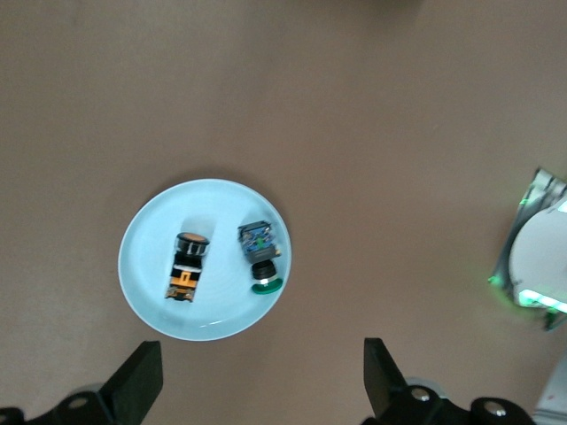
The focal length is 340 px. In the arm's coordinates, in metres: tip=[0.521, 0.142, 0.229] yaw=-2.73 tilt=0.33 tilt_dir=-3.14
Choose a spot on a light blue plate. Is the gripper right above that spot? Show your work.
Light blue plate: pixel (209, 207)
Going straight down, the gripper lands at: (214, 229)
Gap right in the image ~ -0.004 m
Gap up in the image ~ 0.027 m
Image right, in the arm's axes = (cos(yaw), sin(yaw)) = (cos(-2.73), sin(-2.73)) = (-0.916, -0.400)
Image up, in the arm's axes = (-sin(yaw), cos(yaw)) = (0.400, -0.916)
Move = gap right * image right + gap up * image up = -0.004 * (-0.916, -0.400) + 0.027 * (0.400, -0.916) = (0.014, -0.023) m
New position = tip + move = (0.521, 0.142) + (0.014, -0.023) = (0.535, 0.119) m
Length of the move = sqrt(0.014**2 + (-0.023)**2) = 0.027 m
Lined up (within 0.02 m)? 0.027 >= 0.02, so no
